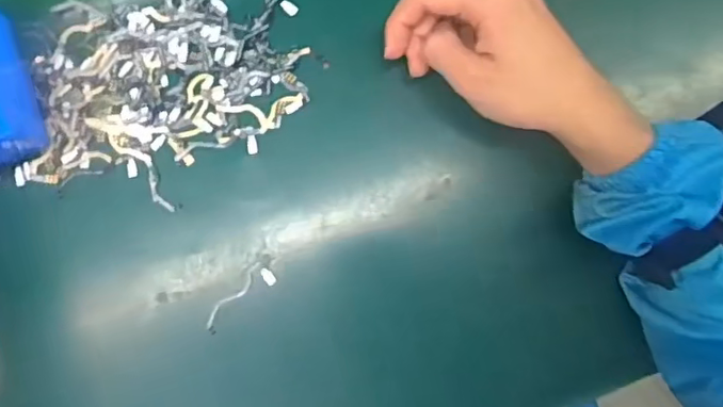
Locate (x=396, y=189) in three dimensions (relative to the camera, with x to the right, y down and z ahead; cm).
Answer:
(2.3, -0.9, 40.0)

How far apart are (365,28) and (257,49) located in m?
0.072

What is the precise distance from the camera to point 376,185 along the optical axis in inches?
15.69

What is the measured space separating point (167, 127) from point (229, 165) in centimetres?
4.6

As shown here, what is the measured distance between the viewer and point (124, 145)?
15.20 inches

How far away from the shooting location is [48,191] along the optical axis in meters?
0.385

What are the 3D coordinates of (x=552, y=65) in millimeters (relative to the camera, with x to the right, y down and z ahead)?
(107, -77, 342)

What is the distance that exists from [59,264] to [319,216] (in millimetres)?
167

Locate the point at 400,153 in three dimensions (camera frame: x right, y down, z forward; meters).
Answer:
(0.025, -0.032, 0.399)

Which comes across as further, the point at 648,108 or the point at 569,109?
the point at 648,108

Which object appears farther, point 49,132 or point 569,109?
point 49,132

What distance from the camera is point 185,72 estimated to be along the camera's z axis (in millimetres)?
390

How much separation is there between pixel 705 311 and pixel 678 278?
26 mm

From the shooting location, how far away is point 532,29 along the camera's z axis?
0.336 metres

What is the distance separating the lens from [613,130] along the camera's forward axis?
347mm

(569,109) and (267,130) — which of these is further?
(267,130)

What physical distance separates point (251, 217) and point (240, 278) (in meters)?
0.039

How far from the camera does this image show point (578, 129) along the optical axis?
1.142ft

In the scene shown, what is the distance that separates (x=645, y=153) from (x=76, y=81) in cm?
34.7

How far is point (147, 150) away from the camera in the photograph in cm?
38.8

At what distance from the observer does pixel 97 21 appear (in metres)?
0.390
